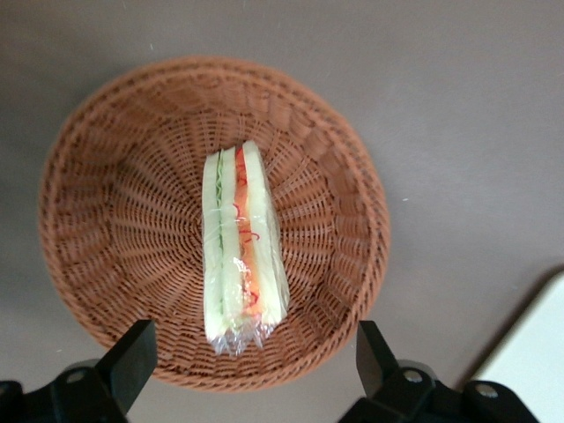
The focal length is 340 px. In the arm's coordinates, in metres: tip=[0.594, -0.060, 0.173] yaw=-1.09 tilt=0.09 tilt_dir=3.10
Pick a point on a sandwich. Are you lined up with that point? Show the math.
Sandwich: at (241, 247)
Spot straight below the gripper: (270, 266)
Gap right in the picture ≈ -0.021 m
Gap up in the picture ≈ 0.012 m
Picture right, in the arm's axes = (cos(yaw), sin(yaw)) = (cos(-1.09), sin(-1.09)) = (0.462, -0.887)
Picture up, in the arm's axes = (-sin(yaw), cos(yaw)) = (0.887, 0.462)
Move = gap right × picture right + gap up × picture up = -0.021 × (0.462, -0.887) + 0.012 × (0.887, 0.462) = (0.001, 0.024) m
New position = tip + move = (0.594, -0.060) + (0.001, 0.024) = (0.595, -0.036) m
Length of the move = √(0.001² + 0.024²) = 0.024 m
Lined up (within 0.02 m)? 0.024 ≥ 0.02, so no
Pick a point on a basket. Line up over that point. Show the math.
Basket: at (107, 194)
Spot straight below the gripper: (270, 266)
Gap right in the picture ≈ -0.160 m
Gap up in the picture ≈ 0.034 m
Picture right, in the arm's axes = (cos(yaw), sin(yaw)) = (cos(-1.09), sin(-1.09)) = (0.462, -0.887)
Picture up, in the arm's axes = (-sin(yaw), cos(yaw)) = (0.887, 0.462)
Move = gap right × picture right + gap up × picture up = -0.160 × (0.462, -0.887) + 0.034 × (0.887, 0.462) = (-0.044, 0.158) m
New position = tip + move = (0.594, -0.060) + (-0.044, 0.158) = (0.550, 0.098) m
Length of the move = √((-0.044)² + 0.158²) = 0.164 m
Lined up before the move (within 0.02 m)? 0.164 ≥ 0.02, so no
